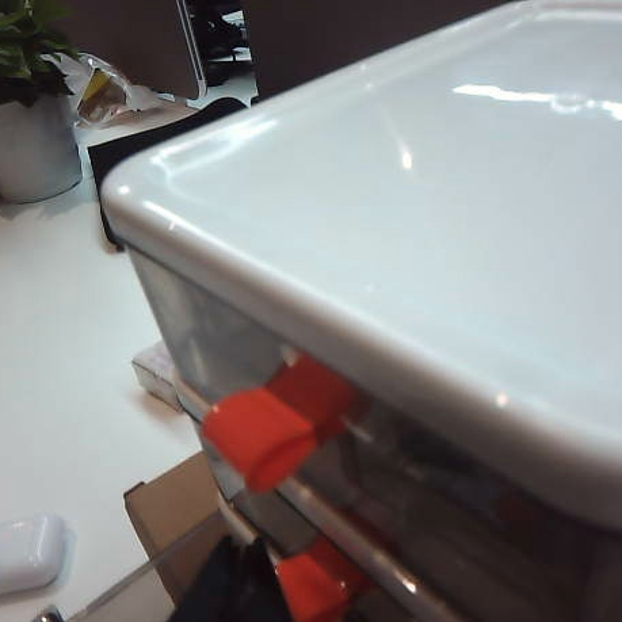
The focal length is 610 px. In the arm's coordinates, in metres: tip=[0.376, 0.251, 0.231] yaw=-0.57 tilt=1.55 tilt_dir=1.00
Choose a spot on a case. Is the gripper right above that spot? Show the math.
Case: pixel (14, 556)
Spot straight below the gripper: below the picture
Error right in the picture ≈ -0.178 m
Error up in the picture ≈ 0.154 m
Picture right, in the arm's axes = (cos(yaw), sin(yaw)) = (cos(-0.57), sin(-0.57)) = (0.842, -0.540)
Picture up, in the arm's axes = (-sin(yaw), cos(yaw)) = (0.540, 0.842)
Move = error right × picture right + error up × picture up = -0.178 × (0.842, -0.540) + 0.154 × (0.540, 0.842) = (-0.067, 0.226) m
Goal = tip + move = (0.376, 0.251) + (-0.067, 0.226) = (0.309, 0.477) m
Length of the move = √((-0.067)² + 0.226²) = 0.236 m
Lined up (within 0.02 m)? 0.236 ≥ 0.02, so no
